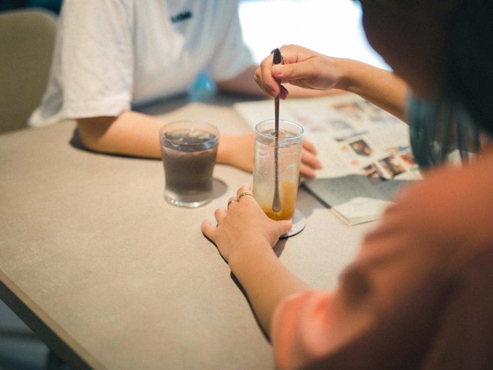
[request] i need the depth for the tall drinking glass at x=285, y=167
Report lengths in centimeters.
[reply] approximately 91.5 centimeters
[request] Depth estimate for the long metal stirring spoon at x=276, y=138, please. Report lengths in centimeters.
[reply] approximately 89.5 centimeters
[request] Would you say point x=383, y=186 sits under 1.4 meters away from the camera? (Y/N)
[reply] Y
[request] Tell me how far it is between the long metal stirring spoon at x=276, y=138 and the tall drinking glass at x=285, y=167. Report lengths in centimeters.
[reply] approximately 4.2 centimeters
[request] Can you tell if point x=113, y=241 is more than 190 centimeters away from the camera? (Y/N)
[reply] N
